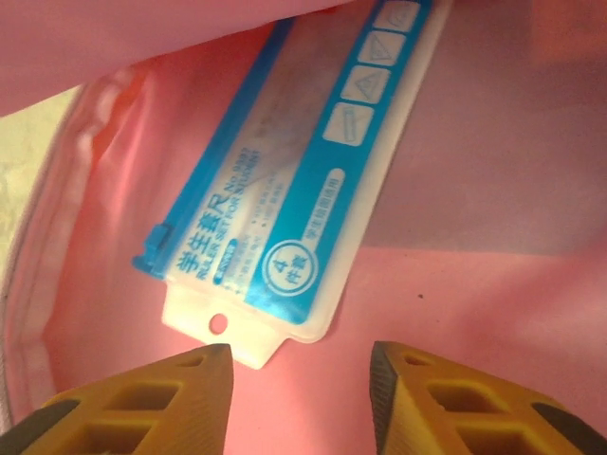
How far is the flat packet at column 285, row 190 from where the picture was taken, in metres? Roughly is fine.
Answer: 0.15 m
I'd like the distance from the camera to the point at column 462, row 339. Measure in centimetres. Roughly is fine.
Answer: 12 cm
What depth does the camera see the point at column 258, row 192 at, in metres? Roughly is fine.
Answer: 0.16 m
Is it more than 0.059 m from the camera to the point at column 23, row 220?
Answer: yes
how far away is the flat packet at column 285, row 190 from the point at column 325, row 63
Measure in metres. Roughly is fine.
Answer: 0.06 m
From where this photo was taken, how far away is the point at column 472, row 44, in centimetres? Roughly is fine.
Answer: 16 cm
